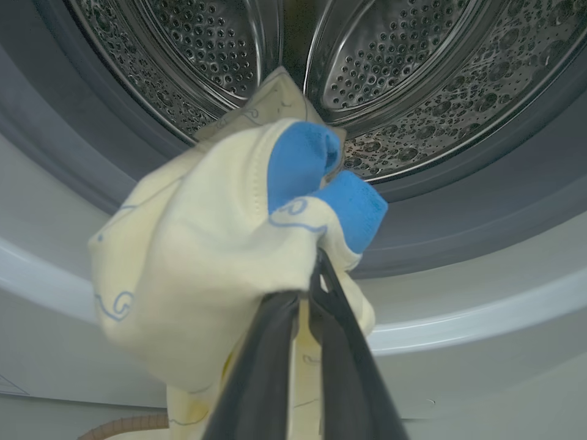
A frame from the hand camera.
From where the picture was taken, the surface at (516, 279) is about eight inches away.
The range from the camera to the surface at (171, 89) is seventeen inches.
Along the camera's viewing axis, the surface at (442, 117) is sixteen inches out.
